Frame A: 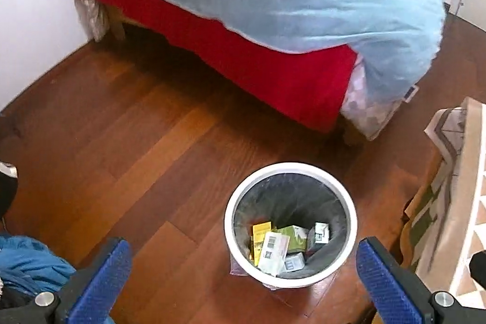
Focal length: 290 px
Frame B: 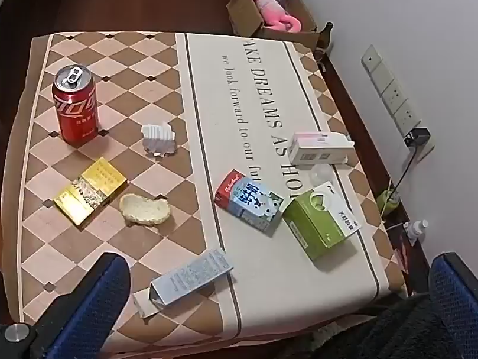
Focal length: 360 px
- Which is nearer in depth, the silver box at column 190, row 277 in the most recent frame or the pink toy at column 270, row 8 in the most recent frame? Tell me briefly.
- Closer: the silver box
